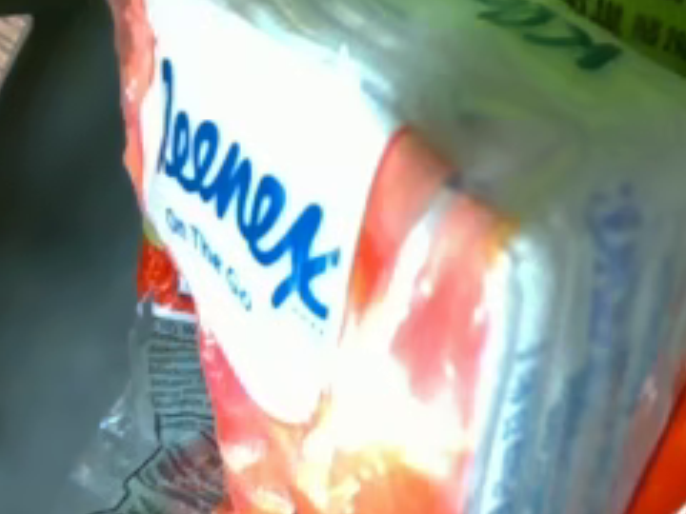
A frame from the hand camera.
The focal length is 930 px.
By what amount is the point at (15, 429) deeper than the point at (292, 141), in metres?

About 0.080 m

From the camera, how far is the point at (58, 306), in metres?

About 0.140 m

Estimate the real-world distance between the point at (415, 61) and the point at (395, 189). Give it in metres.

About 0.012 m

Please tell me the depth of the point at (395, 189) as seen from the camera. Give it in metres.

About 0.064 m

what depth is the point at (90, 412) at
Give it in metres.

About 0.149 m

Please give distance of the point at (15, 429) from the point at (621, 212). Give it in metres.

About 0.118 m

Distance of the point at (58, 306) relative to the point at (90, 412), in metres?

About 0.019 m

